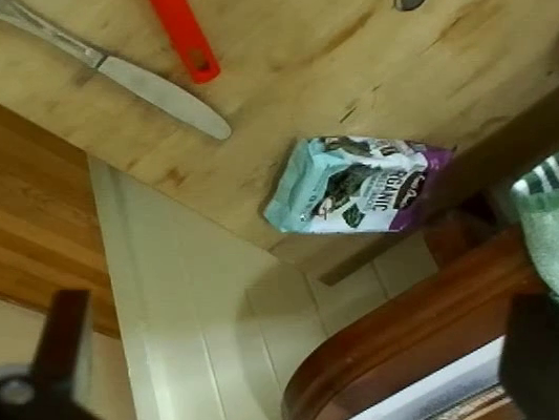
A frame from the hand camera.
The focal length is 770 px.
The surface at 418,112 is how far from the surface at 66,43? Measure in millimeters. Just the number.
300
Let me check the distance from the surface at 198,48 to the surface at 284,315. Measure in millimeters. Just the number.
434
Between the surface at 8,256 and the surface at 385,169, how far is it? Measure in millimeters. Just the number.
1577
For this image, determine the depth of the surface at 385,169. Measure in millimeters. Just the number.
635
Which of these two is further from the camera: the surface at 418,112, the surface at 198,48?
surface at 418,112
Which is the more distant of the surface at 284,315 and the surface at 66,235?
surface at 66,235
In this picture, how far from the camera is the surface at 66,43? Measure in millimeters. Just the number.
487
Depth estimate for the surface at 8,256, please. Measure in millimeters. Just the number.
1982
